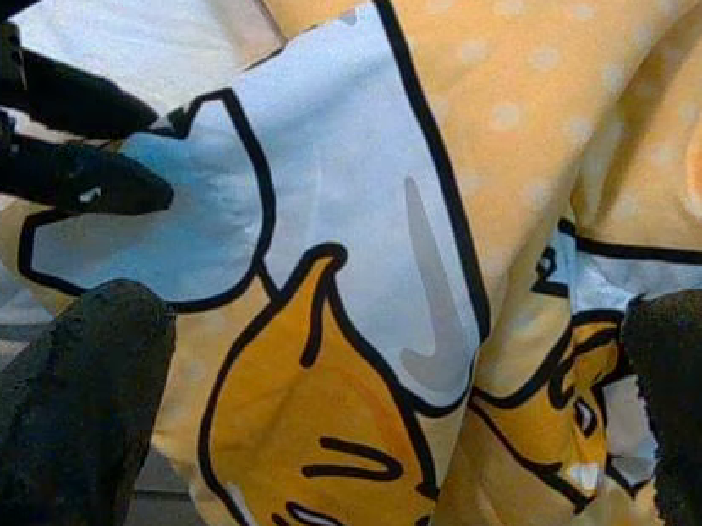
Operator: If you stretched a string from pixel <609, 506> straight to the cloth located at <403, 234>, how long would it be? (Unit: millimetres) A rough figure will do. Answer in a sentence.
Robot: I get 204 mm.
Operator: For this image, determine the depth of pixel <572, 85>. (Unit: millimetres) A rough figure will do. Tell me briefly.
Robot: Close to 254 mm.
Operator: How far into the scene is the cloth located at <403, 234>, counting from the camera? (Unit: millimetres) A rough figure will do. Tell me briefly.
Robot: Roughly 260 mm from the viewpoint.
